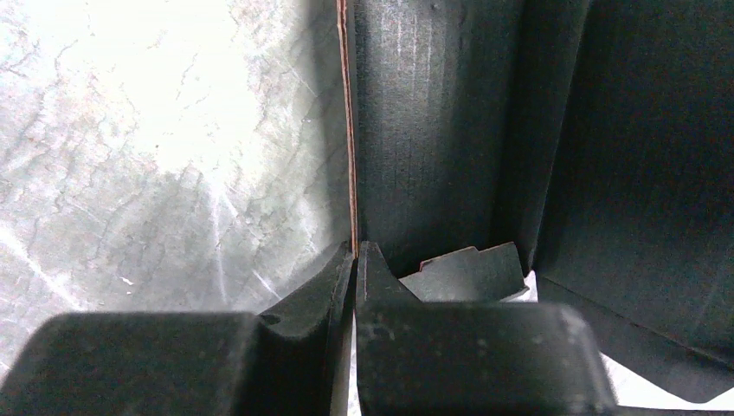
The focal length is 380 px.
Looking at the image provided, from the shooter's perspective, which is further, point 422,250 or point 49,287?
point 422,250

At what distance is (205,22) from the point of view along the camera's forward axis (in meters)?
0.106

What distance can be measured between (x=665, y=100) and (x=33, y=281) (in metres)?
0.205

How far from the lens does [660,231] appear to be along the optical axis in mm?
134

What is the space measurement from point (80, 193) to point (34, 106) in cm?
2.5

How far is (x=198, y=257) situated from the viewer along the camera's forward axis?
127mm

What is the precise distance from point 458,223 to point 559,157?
0.050 meters

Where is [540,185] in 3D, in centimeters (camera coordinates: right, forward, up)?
(7.2, 16.3, 0.9)

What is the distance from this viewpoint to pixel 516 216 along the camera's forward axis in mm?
173

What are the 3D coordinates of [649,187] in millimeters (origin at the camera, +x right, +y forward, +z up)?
(99, 134, 7)

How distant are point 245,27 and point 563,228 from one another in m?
0.144

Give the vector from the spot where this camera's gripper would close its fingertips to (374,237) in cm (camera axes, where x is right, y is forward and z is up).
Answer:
(0.6, 0.3, 0.6)

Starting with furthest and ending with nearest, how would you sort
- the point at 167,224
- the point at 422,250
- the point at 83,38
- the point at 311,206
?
the point at 422,250
the point at 311,206
the point at 167,224
the point at 83,38

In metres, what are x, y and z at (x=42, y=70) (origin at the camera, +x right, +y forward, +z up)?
(-0.083, 0.093, 0.034)

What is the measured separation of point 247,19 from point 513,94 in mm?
109

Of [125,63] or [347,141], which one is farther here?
[347,141]

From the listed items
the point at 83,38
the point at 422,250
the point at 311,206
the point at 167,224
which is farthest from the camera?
the point at 422,250

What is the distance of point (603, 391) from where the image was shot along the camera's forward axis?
3.0 cm

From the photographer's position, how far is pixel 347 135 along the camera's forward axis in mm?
136

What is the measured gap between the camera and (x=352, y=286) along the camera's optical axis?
0.108m

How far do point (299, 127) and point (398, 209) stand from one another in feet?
0.168

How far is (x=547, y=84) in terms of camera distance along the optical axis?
0.150m

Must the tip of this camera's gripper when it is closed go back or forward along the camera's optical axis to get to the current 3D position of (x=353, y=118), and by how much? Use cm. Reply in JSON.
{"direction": "back", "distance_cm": 2.1}

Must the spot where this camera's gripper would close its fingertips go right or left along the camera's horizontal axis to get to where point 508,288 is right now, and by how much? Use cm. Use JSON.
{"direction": "right", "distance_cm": 6.7}

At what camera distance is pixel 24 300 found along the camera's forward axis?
0.352ft

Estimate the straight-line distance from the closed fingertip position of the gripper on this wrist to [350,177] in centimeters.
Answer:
3.2
